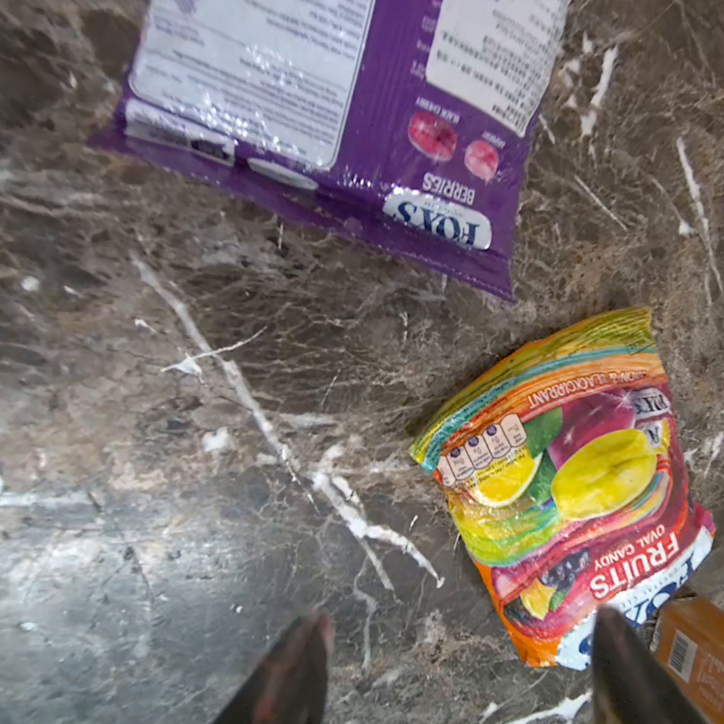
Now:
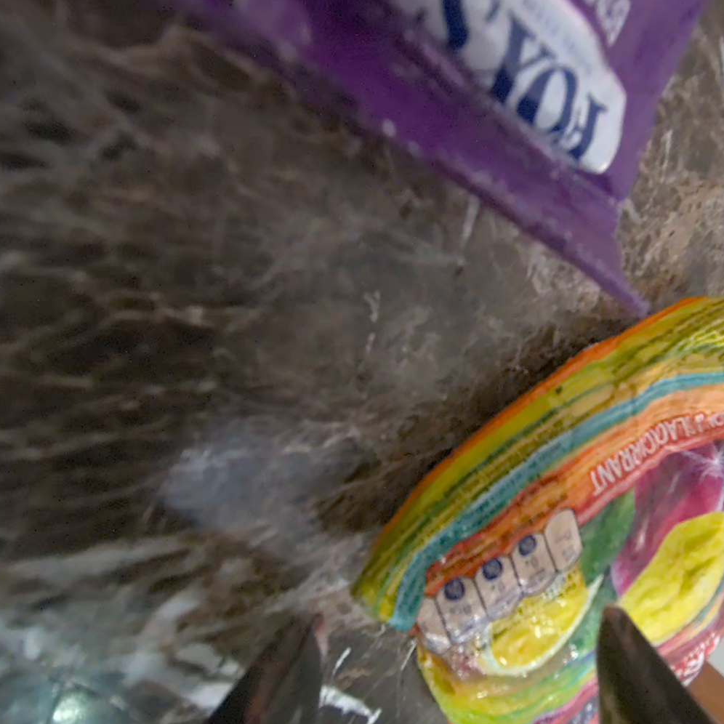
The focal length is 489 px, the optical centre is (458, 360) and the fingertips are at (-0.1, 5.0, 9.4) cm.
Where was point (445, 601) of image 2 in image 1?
[451, 457]
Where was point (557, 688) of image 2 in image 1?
[531, 528]
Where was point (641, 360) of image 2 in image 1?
[561, 342]
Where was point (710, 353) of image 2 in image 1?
[614, 337]
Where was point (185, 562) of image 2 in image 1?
[335, 430]
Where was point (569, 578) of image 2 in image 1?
[520, 451]
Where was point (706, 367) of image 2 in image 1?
[611, 345]
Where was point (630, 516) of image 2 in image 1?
[559, 423]
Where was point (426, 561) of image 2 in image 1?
[440, 438]
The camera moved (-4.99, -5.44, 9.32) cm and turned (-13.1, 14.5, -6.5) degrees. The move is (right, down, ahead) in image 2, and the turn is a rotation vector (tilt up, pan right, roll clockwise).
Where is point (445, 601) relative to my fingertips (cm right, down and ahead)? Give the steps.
Same point in image 1: (451, 457)
Lens distortion: small
With the camera's turn undone = (451, 457) rotated by (13.1, -14.5, 6.5) degrees = (320, 336)
Shift in y = 336 - 601 = -265 px
Pixels from centre = 336 - 360 = -24 px
Depth = (focal length × move down - pixels from centre × move ahead) / shift = (489 × (-5.44) - (-24) × 9.32) / (-265) = (-2660.16 - (-223.68)) / (-265) = -2436.48 / (-265) = 9.2 cm
Right of the camera ≈ -0.2 cm
Down from the camera ≈ 4.3 cm
Offset = (right, down, depth) - fingertips = (-0.2, 4.3, 9.2) - (-0.1, 5.0, 9.4) = (-0.1, -0.7, -0.2) cm
Is that point where the fingertips would close? yes
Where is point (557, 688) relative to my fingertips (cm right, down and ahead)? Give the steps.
Same point in image 1: (531, 528)
Lens distortion: small
With the camera's turn undone = (531, 528) rotated by (13.1, -14.5, 6.5) degrees = (393, 410)
Shift in y = 410 - 688 = -278 px
Pixels from centre = 410 - 360 = 50 px
Depth = (focal length × move down - pixels from centre × move ahead) / shift = (489 × (-5.44) - 50 × 9.32) / (-278) = (-2660.16 - 466) / (-278) = -3126.16 / (-278) = 11.2 cm
Right of the camera ≈ 2.3 cm
Down from the camera ≈ 7.0 cm
Offset = (right, down, depth) - fingertips = (2.3, 7.0, 11.2) - (-0.1, 5.0, 9.4) = (2.4, 2.0, 1.8) cm
Is that point where the fingertips would close? no
